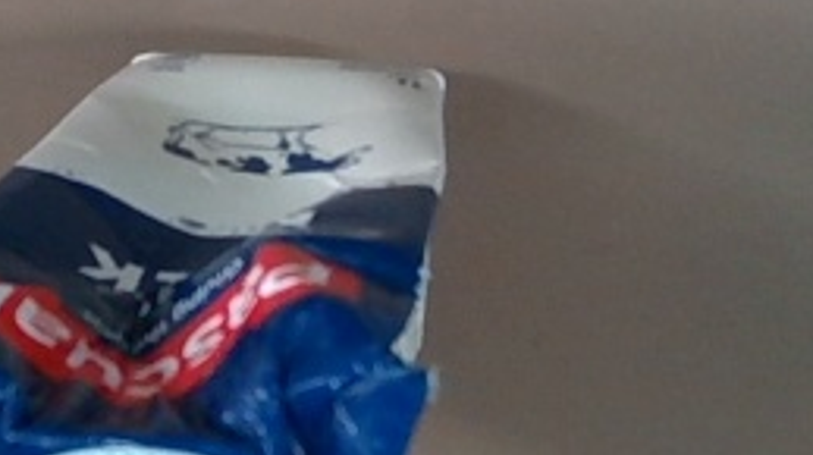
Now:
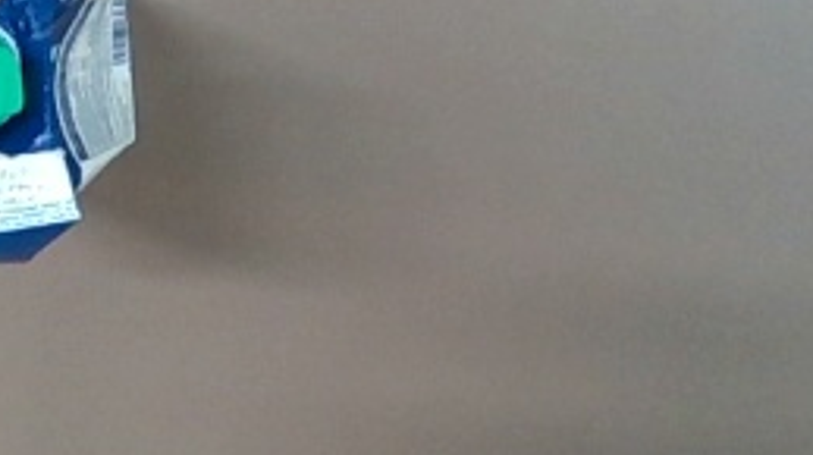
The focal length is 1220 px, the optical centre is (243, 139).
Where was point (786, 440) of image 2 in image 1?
out of view
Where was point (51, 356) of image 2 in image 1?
out of view
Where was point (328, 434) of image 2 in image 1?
out of view
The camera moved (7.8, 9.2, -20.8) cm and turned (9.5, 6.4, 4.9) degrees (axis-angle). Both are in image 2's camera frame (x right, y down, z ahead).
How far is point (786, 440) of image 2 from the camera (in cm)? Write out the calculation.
Match in image 1: out of view, so can't triangulate
Depth by eye ≈ 56.7 cm
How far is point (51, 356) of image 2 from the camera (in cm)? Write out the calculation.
Match in image 1: out of view, so can't triangulate
Depth by eye ≈ 55.8 cm
